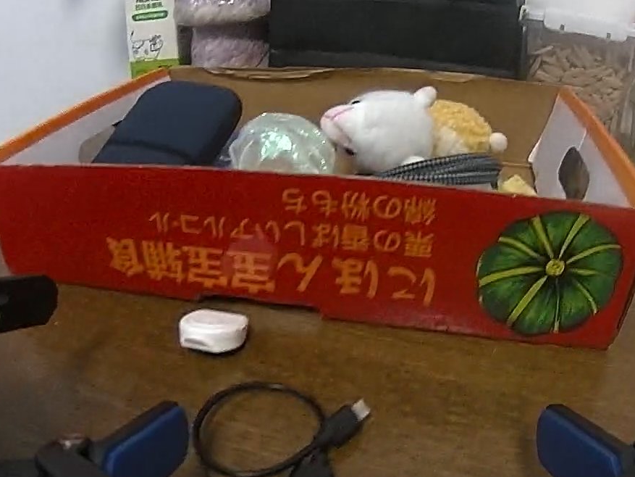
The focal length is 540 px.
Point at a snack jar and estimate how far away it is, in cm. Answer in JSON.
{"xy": [578, 61], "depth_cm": 43.5}
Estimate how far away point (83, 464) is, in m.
0.077
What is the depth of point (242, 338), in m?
0.218
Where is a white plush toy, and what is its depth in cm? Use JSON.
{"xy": [386, 127], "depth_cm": 27.8}
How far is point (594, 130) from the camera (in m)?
0.281
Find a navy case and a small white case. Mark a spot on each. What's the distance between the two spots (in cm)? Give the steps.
Navy case: pixel (176, 130), depth ≈ 28.9 cm
Small white case: pixel (212, 331), depth ≈ 21.1 cm
Gap across the image ≈ 11.7 cm
Depth gap = 28.9 - 21.1 = 7.8 cm
Straight-line distance = sqrt(gap across the image^2 + depth gap^2) = sqrt(11.7^2 + 7.8^2) = 14.1 cm
